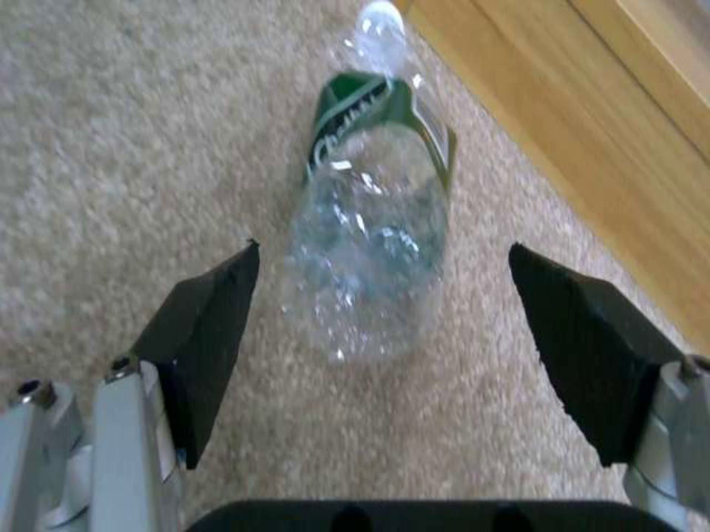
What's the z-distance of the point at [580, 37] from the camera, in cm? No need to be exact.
23cm
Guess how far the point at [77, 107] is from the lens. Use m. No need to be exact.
0.14m
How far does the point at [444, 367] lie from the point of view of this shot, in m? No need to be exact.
0.17m
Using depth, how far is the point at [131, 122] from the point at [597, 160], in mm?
291mm
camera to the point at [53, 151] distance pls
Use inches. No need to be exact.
5in
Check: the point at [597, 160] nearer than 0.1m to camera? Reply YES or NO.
NO
